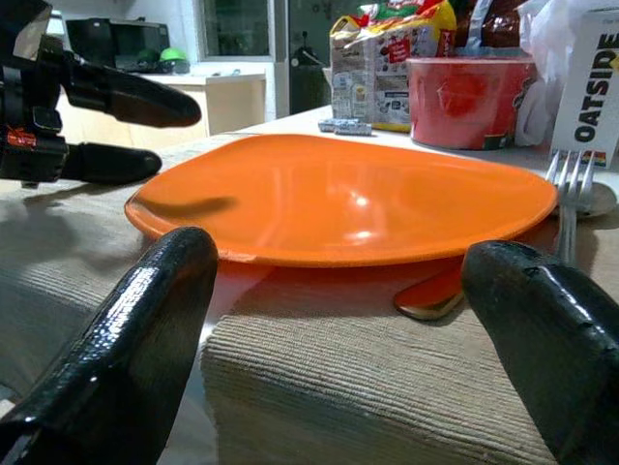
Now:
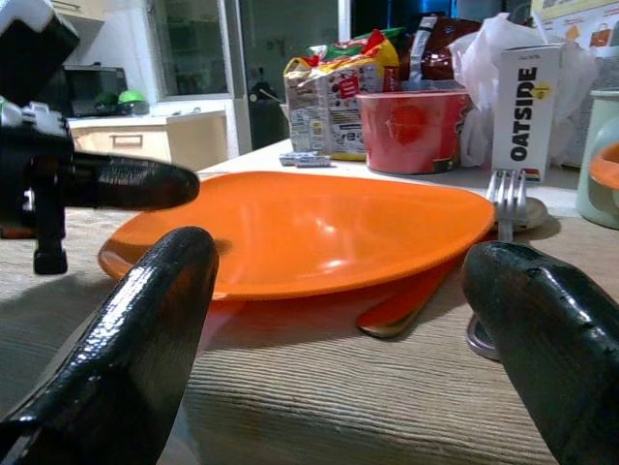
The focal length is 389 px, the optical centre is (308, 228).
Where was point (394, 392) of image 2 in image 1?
[432, 382]
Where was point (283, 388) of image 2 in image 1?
[310, 365]
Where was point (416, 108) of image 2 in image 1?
[472, 76]
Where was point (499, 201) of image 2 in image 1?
[560, 185]
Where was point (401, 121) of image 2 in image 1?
[454, 90]
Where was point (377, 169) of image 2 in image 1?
[422, 141]
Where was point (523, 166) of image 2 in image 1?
[588, 148]
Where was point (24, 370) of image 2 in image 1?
[48, 315]
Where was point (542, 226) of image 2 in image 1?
[608, 215]
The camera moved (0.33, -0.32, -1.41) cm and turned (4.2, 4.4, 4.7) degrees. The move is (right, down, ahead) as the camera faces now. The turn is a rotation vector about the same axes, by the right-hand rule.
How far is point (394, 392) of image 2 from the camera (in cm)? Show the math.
In image 1: (432, 382)
Lens distortion: small
Without the rotation = (432, 382) rotated by (-4.2, -4.4, -4.7) degrees = (416, 402)
Disparity in x = 416 - 394 = 22 px
Pixels from centre = 416 - 308 = 108 px
Depth = (focal length * move right - pixels from centre * move ahead) / disparity = (389 * 0.33 - 108 * (-1.41)) / 22 = (128.37 - (-152.28)) / 22 = 280.65 / 22 = 12.8 cm
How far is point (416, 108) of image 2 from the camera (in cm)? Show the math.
In image 1: (472, 76)
Lens distortion: small
Without the rotation = (472, 76) rotated by (-4.2, -4.4, -4.7) degrees = (423, 101)
Disparity in x = 423 - 416 = 7 px, too small to triangulate
Estimated depth: about 38.4 cm
